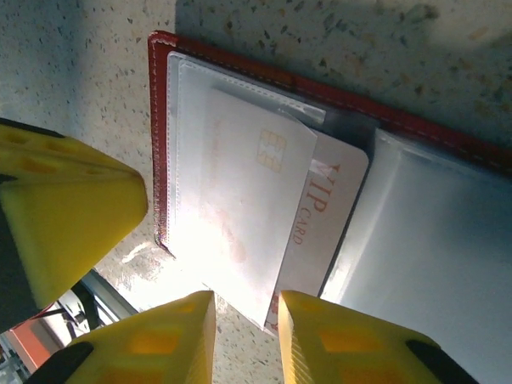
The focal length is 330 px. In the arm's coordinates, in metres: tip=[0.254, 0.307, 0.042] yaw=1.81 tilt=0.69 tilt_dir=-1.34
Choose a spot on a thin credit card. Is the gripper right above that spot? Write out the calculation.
Thin credit card: pixel (249, 197)
Spot straight below the gripper: (291, 264)
Offset right in the image ≈ -0.017 m
Offset up in the image ≈ 0.020 m
Image right, in the arm's axes = (cos(yaw), sin(yaw)) = (cos(1.81), sin(1.81)) = (-0.237, 0.972)
Image up, in the arm's axes = (-sin(yaw), cos(yaw)) = (-0.972, -0.237)
Move = offset right × image right + offset up × image up = -0.017 × (-0.237, 0.972) + 0.020 × (-0.972, -0.237) = (-0.015, -0.021) m
Goal = tip + move = (0.254, 0.307) + (-0.015, -0.021) = (0.239, 0.286) m
Length of the move = √((-0.015)² + (-0.021)²) = 0.026 m
Lined up (within 0.02 m)? 0.026 ≥ 0.02, so no
